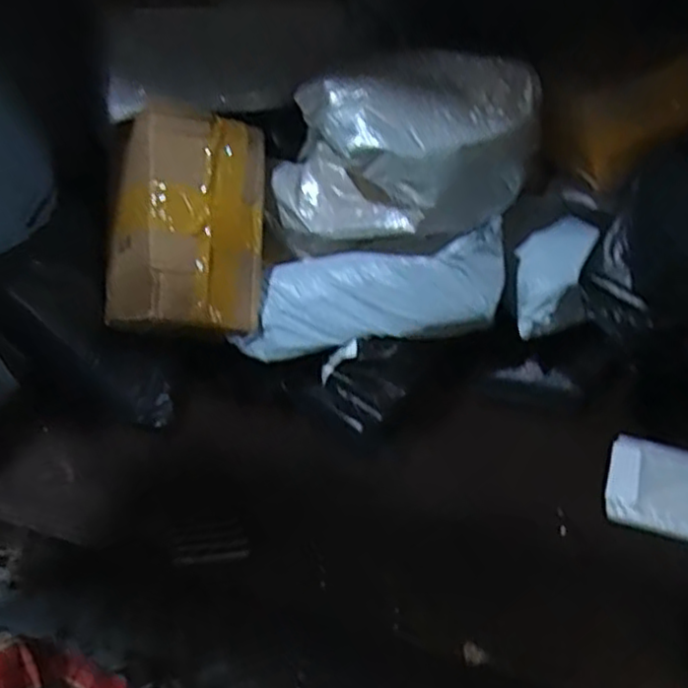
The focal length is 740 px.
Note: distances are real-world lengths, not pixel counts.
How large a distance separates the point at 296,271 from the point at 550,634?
45.6 centimetres

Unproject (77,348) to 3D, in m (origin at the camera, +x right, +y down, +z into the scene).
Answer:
(-0.307, 0.005, 0.846)

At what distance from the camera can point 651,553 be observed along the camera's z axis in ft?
2.54

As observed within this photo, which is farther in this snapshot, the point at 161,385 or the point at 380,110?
the point at 161,385

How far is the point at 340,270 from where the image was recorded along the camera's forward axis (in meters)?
0.81

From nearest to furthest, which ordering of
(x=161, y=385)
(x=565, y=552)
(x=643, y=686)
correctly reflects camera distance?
(x=643, y=686) → (x=565, y=552) → (x=161, y=385)

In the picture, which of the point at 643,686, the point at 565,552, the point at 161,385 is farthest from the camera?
the point at 161,385

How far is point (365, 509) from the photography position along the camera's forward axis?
77.9 cm

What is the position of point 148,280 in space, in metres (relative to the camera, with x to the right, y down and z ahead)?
(-0.199, -0.065, 0.749)

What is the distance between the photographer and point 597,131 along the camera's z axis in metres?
0.71

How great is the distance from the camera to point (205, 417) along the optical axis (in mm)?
856

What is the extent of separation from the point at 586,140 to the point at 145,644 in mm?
612

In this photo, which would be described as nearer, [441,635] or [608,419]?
[441,635]

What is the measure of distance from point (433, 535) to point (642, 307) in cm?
31.3

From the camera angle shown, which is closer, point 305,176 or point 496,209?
point 496,209

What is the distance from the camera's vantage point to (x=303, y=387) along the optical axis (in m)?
0.85

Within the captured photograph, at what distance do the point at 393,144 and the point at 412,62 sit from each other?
0.294 feet

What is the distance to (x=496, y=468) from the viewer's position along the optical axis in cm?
81.9

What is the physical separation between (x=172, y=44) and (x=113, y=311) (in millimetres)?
304

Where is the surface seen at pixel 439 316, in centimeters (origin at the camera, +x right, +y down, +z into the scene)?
(10.1, -2.9, 78.5)

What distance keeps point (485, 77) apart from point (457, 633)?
532 millimetres

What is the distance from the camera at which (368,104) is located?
2.337ft

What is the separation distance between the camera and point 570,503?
805 millimetres
